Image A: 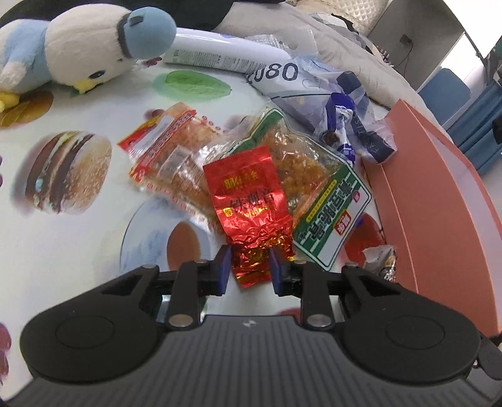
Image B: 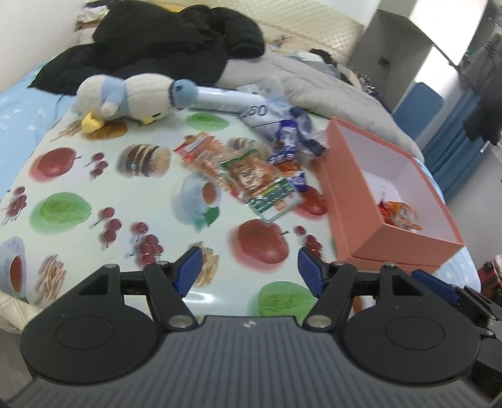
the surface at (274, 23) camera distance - 150.7cm.
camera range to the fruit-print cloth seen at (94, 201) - 29.8cm.
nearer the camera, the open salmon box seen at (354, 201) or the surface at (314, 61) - The open salmon box seen at (354, 201).
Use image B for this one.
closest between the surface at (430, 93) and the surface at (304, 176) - The surface at (304, 176).
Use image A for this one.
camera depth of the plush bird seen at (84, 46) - 15.2cm.
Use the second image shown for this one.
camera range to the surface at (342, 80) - 128.8cm.
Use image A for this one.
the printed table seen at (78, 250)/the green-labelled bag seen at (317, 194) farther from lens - The green-labelled bag.
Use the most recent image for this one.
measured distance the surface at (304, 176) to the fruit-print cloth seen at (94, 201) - 40.1cm.
